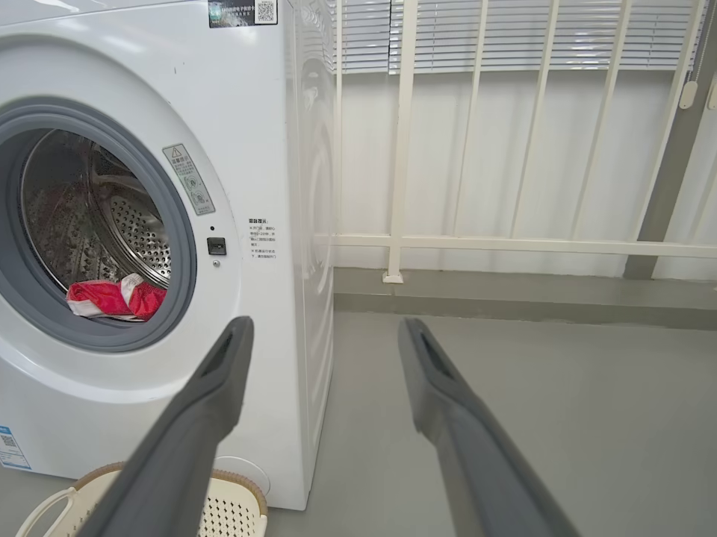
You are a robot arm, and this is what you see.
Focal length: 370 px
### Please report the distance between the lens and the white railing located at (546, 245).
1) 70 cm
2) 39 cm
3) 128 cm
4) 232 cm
3)

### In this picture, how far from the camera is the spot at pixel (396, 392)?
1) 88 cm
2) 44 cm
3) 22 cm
1)

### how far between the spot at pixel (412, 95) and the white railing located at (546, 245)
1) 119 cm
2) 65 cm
2)

